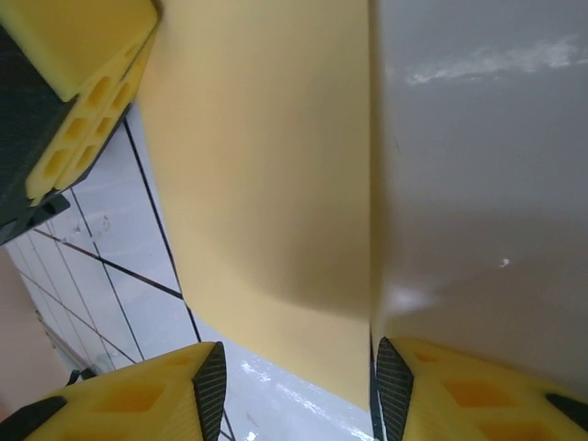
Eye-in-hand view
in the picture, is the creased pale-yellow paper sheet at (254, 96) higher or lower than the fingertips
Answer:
The creased pale-yellow paper sheet at (254, 96) is higher in the picture.
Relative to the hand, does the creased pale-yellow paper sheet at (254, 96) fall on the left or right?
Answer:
Left, no doubt.
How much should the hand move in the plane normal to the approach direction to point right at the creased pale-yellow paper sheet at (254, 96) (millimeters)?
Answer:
Move the gripper 12 mm to the left and 60 mm up.
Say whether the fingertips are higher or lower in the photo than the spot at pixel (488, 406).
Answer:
The fingertips are higher in the photo.
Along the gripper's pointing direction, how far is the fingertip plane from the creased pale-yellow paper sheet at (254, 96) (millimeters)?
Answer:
Close to 29 mm.
